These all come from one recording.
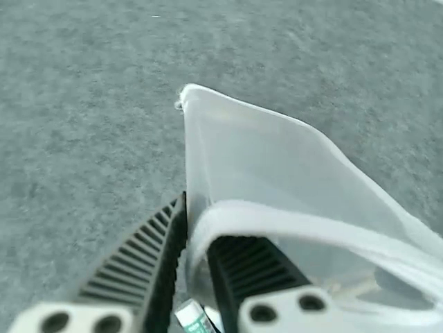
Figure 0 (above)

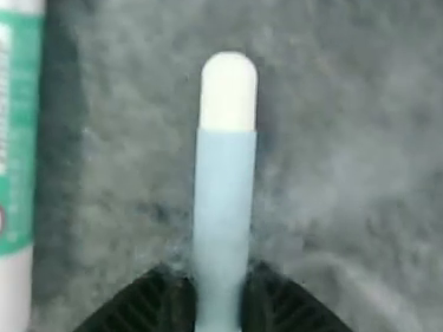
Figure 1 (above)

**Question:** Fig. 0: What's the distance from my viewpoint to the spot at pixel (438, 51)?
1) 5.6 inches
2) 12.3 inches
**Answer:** 2)

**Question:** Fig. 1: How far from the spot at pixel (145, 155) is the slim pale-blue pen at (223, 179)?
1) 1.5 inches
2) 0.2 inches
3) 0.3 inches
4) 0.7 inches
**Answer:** 4)

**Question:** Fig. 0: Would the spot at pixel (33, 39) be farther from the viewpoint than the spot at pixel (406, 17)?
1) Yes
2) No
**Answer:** 2)

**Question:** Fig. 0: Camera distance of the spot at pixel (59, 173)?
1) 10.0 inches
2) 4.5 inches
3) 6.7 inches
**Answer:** 1)

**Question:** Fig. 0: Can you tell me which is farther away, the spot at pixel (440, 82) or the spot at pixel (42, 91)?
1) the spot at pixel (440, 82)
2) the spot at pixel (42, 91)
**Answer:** 1)

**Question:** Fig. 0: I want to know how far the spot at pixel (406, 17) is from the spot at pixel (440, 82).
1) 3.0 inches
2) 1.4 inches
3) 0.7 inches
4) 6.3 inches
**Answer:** 1)

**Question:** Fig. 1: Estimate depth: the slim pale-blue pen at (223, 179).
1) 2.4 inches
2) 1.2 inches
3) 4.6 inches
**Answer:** 3)

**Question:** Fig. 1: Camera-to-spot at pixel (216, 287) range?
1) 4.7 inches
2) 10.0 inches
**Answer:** 1)

